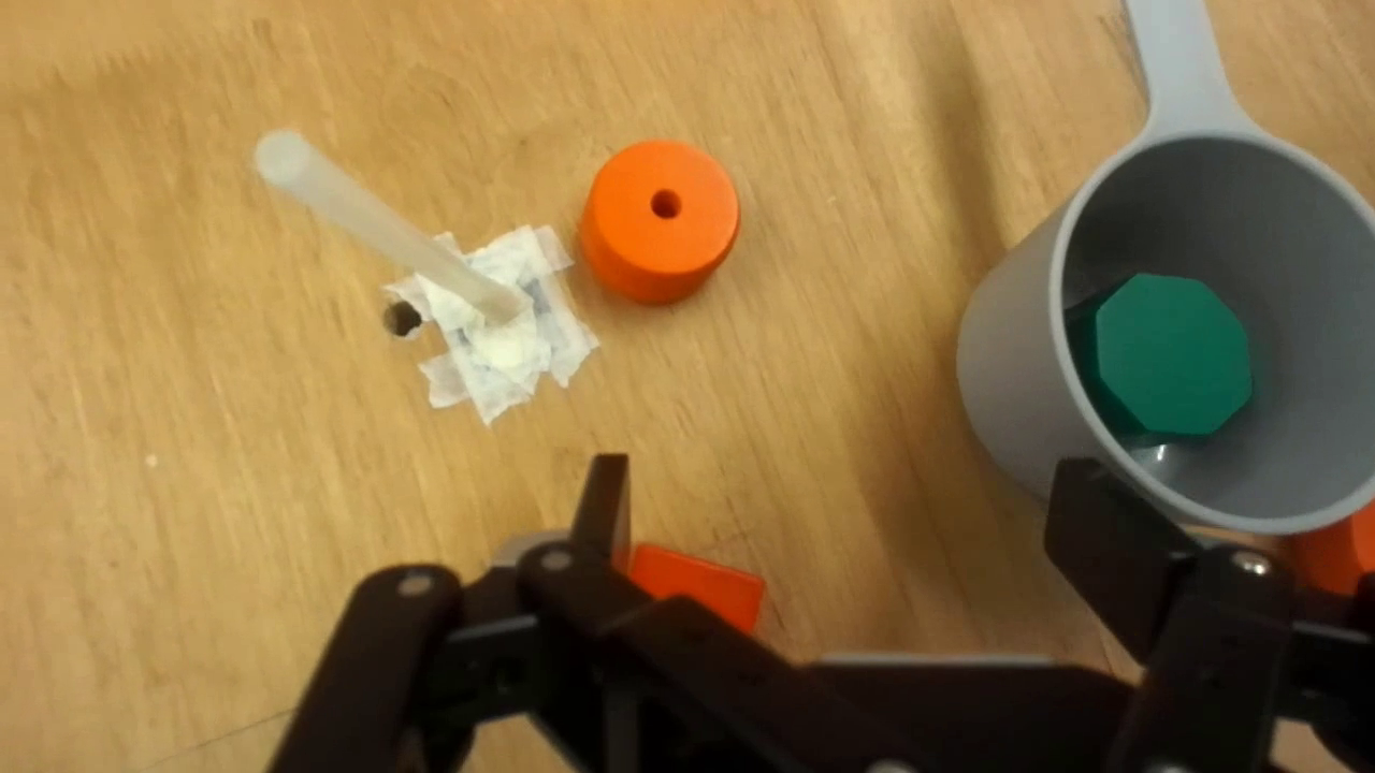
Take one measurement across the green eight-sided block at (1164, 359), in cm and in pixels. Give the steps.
Physical span: about 3.8 cm
Edges: (1126, 282), (1203, 437)
Span in the image = sqrt((1203 - 1126)^2 + (437 - 282)^2) = 173 px
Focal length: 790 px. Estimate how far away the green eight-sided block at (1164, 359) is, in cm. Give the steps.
Depth = focal length * physical span / span in the image = 790 * 3.8 / 173 = 17.4 cm
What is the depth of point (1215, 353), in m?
0.174
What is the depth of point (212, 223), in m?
0.194
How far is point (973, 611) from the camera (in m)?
0.202
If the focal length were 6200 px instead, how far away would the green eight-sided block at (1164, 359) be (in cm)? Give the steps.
Depth = focal length * physical span / span in the image = 6200 * 3.8 / 173 = 136.2 cm
